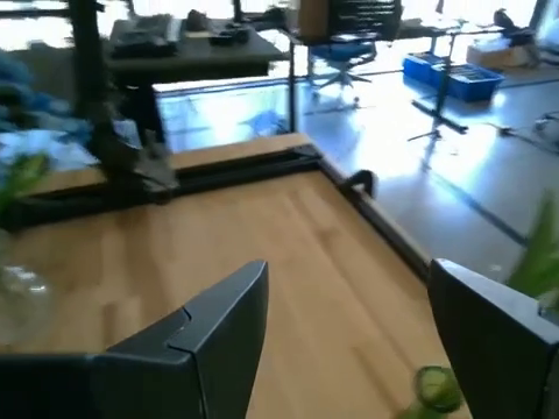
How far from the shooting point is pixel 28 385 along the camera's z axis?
38 mm

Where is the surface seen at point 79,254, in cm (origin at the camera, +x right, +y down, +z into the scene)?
(-29.2, 6.6, 58.7)

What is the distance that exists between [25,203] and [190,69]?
49.0 centimetres

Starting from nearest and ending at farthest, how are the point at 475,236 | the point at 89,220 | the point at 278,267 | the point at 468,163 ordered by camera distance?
the point at 278,267 → the point at 89,220 → the point at 475,236 → the point at 468,163

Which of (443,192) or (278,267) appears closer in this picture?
(278,267)

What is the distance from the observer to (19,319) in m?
0.477

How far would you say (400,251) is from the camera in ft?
1.836

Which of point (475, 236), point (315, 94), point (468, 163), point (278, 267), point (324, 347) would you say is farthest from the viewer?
point (315, 94)

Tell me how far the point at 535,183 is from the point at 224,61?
7.606ft

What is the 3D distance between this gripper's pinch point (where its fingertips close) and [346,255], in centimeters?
46.9

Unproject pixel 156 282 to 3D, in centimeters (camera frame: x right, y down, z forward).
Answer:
(-16.6, 9.9, 53.4)

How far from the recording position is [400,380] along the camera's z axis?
400mm

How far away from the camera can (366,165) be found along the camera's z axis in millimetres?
2595

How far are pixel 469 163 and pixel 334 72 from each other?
1.689 m

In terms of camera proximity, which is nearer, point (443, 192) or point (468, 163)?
point (443, 192)

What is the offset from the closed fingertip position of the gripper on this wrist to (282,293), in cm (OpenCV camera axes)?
(-1.7, 9.4, 40.1)

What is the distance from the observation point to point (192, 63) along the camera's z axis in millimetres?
946

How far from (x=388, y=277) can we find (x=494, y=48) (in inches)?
183.95

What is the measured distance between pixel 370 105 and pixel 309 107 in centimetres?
59.3

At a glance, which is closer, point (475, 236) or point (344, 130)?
point (475, 236)

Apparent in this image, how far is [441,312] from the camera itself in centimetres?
9.2

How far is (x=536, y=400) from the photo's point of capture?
57 millimetres

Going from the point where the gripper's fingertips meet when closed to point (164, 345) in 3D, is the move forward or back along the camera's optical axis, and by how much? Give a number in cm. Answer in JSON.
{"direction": "back", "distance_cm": 4.5}

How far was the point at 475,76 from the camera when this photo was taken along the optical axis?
3.501 meters

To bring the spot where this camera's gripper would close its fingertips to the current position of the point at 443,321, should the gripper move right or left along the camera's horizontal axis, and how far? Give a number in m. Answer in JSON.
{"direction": "right", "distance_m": 0.019}

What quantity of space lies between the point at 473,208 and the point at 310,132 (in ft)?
4.662

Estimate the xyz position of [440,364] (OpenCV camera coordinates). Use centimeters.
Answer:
(18.4, 17.7, 41.2)
